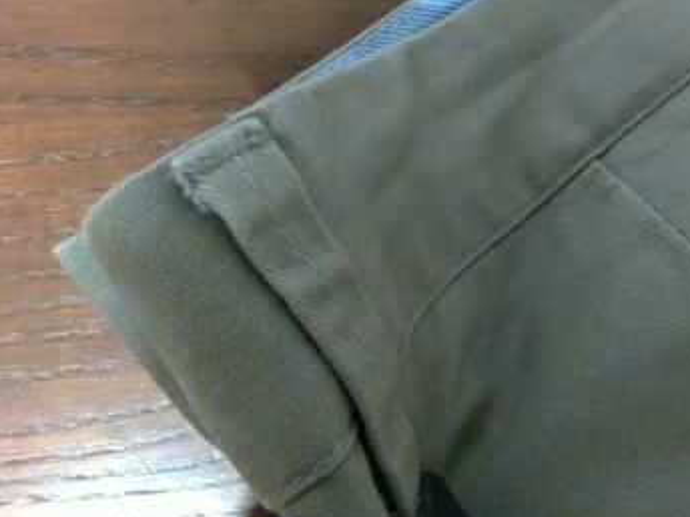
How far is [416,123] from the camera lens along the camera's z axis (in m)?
0.146

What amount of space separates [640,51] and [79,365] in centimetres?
15.2

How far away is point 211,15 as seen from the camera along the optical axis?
151 mm

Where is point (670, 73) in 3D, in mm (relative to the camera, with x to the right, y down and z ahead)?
(79, -45, 156)

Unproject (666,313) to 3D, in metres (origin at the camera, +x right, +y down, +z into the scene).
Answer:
(0.079, 0.013, 0.155)

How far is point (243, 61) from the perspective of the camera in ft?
0.497

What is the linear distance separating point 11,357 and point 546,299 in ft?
0.413

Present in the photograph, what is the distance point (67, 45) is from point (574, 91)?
117 mm

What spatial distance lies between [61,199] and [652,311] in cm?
14.2

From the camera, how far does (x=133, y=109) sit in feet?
0.495

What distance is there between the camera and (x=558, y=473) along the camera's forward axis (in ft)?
0.507

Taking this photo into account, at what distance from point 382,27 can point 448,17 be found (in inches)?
0.58

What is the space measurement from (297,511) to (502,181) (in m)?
0.098

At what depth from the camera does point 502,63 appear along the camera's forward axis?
15.0cm

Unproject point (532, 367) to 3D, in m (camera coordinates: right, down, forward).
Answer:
(0.046, 0.027, 0.155)

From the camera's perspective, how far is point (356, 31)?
0.152 meters

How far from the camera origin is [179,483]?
153mm

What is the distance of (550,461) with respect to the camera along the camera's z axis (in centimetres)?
15.4
